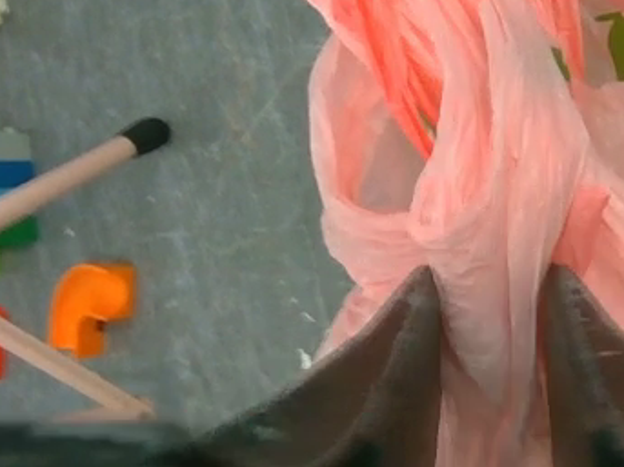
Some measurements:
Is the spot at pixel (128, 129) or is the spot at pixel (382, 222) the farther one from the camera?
The spot at pixel (128, 129).

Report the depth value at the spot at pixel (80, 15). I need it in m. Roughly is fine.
Approximately 0.56 metres.

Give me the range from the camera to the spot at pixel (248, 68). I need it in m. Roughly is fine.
Approximately 0.44 metres.

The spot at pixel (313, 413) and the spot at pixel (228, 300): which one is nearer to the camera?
The spot at pixel (313, 413).

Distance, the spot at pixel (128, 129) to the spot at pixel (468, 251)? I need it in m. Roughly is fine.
Approximately 0.38 metres.

